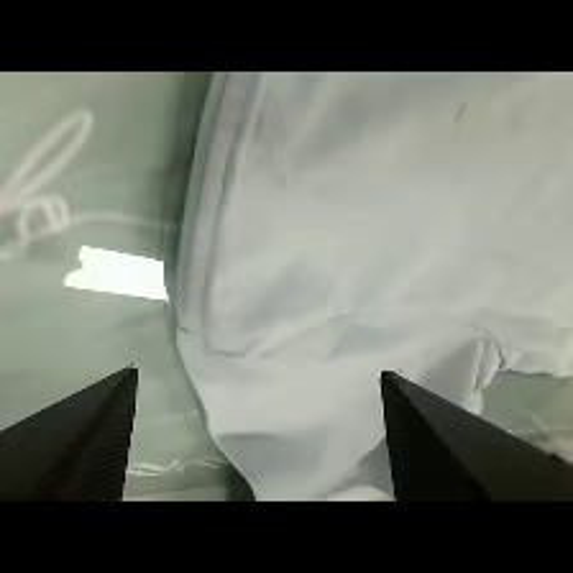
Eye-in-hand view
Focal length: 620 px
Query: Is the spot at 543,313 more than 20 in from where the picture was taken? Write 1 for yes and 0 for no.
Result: 0
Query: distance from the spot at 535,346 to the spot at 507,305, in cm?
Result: About 7.4 cm.
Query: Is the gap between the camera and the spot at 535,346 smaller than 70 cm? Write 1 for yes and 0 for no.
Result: 1
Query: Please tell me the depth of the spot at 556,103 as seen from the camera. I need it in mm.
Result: About 242 mm.
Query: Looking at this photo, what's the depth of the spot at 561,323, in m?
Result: About 0.387 m.
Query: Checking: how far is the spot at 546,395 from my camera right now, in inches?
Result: About 18.1 in.
